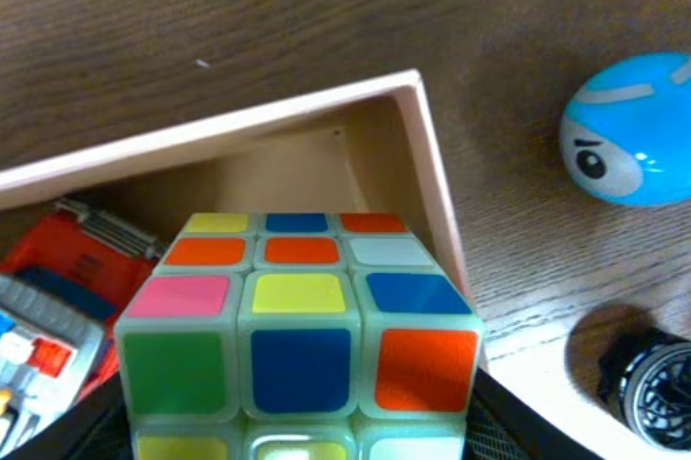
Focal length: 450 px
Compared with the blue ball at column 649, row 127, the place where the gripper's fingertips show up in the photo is lower.
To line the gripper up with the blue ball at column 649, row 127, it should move 5.0 inches right and 1.2 inches up.
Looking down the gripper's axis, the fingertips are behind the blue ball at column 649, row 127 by 3.4 inches.
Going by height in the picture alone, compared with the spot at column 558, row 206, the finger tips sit lower.
